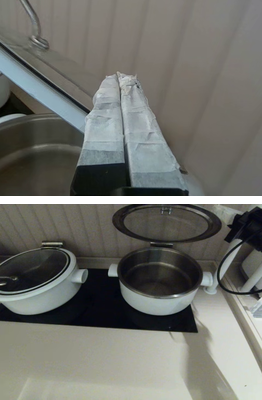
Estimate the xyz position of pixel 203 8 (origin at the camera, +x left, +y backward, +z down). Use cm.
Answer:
(-10.1, -31.1, -12.8)

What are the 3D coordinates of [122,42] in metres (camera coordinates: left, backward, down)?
(0.019, -0.423, -0.112)

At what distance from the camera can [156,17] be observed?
362 mm

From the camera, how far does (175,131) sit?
39.6 cm

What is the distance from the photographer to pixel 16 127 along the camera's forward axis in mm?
385

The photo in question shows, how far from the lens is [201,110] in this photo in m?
0.354

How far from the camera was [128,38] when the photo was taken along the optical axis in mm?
411

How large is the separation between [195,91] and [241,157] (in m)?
0.115

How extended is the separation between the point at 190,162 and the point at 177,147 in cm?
3.3

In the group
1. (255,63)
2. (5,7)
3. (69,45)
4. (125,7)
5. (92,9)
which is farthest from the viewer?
(5,7)

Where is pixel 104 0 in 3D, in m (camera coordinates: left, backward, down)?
(0.054, -0.424, -0.200)

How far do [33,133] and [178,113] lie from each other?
28.6 cm

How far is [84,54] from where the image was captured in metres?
0.506

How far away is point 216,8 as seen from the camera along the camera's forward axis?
301 millimetres

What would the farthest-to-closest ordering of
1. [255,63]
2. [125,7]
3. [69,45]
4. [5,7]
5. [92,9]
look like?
[5,7], [69,45], [92,9], [125,7], [255,63]

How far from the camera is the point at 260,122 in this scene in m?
0.305

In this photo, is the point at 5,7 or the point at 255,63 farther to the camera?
the point at 5,7

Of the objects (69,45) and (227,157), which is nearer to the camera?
(227,157)

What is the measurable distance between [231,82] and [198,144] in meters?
0.119

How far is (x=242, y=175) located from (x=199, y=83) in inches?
5.91

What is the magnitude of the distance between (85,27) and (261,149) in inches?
15.86

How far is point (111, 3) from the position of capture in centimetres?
41.5

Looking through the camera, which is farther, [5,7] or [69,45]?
[5,7]
